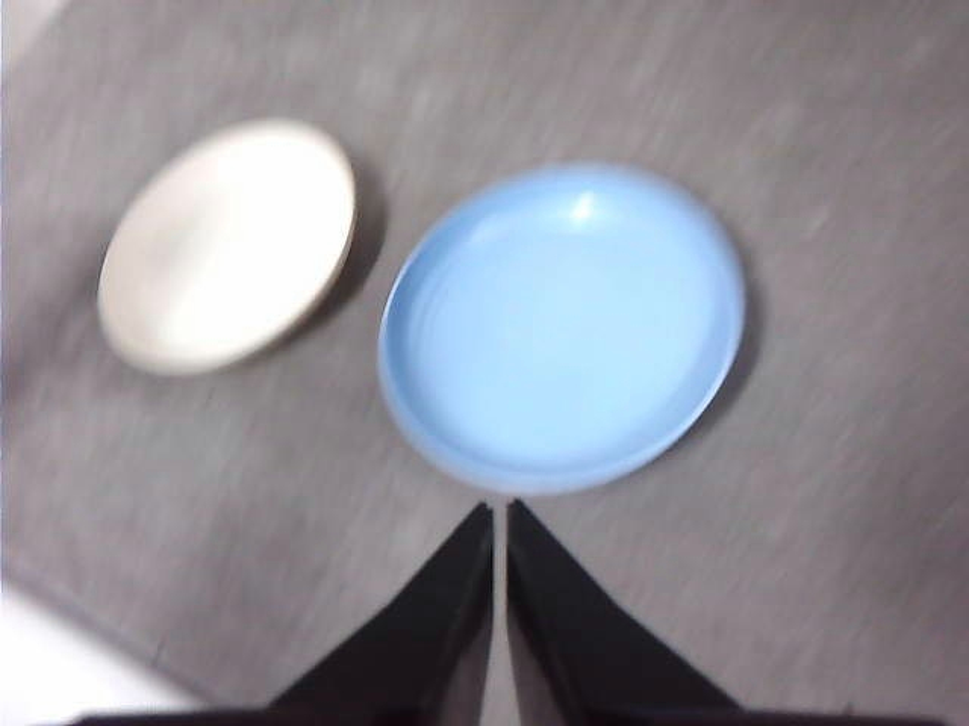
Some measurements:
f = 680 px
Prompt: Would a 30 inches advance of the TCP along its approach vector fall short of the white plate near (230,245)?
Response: no

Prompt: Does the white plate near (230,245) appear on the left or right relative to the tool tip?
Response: left

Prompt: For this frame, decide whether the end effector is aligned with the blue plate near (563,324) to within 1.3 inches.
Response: no

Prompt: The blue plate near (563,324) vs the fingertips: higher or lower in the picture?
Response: higher

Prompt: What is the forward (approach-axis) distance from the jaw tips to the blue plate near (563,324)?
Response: approx. 10.6 inches

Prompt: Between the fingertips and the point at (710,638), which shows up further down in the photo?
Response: the point at (710,638)

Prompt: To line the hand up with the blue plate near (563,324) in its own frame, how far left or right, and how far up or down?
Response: 1.5 inches to the right and 2.0 inches down

